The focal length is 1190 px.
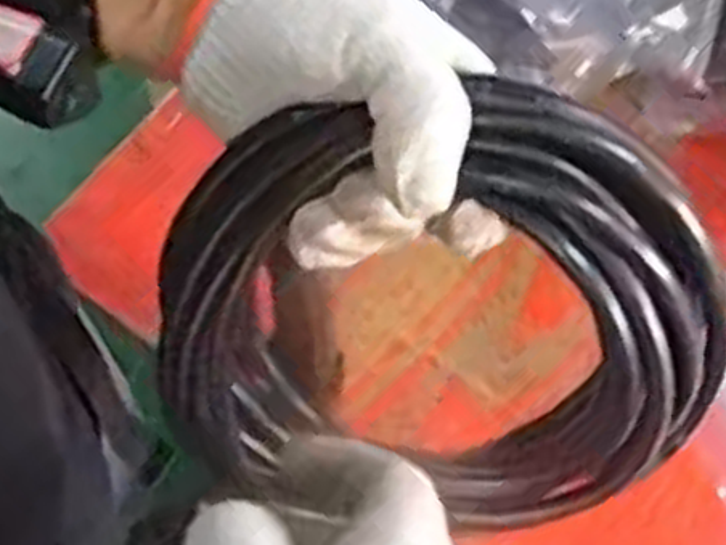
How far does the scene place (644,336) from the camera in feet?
1.424

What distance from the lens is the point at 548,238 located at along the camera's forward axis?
16.32 inches

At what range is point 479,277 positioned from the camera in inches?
32.02

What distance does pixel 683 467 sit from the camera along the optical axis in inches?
30.93

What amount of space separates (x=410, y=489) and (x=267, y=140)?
138 millimetres

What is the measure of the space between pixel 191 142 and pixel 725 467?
0.415 meters

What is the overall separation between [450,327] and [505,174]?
1.319 ft

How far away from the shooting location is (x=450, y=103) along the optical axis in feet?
1.250

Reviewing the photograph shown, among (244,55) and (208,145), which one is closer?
(244,55)

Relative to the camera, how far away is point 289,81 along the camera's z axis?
406 millimetres

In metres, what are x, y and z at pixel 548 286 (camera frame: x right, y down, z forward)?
(0.126, 0.010, 0.817)

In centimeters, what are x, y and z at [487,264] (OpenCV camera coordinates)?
(8.4, -0.6, 81.6)

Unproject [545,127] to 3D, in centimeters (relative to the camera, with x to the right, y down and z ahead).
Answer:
(6.1, -4.8, 40.1)

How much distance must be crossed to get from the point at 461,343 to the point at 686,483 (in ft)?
0.551

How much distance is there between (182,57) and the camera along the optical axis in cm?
42.5

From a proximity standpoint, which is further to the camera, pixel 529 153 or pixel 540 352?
pixel 540 352

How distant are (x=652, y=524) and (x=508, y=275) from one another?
0.607 feet

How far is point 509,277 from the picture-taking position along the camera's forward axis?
81.7 centimetres

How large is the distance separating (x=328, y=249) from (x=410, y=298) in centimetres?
38.6

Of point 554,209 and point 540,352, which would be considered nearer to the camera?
point 554,209

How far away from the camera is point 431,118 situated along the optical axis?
37.9cm
